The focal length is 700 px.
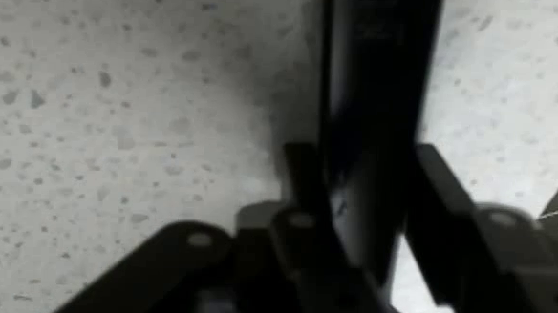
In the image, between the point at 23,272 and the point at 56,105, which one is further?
the point at 23,272

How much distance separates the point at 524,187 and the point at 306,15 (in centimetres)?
7.6

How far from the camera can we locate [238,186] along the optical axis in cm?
17.7

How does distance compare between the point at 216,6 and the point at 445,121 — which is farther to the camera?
the point at 445,121

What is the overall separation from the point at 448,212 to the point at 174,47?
0.066 m

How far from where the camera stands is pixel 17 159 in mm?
166

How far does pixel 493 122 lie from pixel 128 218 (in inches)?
3.68

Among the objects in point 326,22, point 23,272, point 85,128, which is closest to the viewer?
point 326,22

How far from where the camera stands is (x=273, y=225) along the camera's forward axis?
0.131 m

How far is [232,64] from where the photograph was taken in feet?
0.508

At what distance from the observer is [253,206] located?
0.174m

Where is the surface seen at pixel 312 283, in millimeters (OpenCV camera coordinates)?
(5, 18, 102)

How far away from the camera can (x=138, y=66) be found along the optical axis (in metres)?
0.153

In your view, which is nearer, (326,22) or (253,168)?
(326,22)

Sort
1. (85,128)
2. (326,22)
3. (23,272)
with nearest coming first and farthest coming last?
1. (326,22)
2. (85,128)
3. (23,272)

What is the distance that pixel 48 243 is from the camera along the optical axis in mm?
183

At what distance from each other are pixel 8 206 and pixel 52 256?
20 mm

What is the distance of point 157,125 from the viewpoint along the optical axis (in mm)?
163

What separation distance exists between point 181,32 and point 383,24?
4.3cm

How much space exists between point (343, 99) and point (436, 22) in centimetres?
2.4

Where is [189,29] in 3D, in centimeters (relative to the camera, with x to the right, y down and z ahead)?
(-1.9, -2.8, 14.9)

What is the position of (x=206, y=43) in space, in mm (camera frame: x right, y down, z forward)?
(-16, -25, 151)

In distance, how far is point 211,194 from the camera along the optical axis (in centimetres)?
17.8
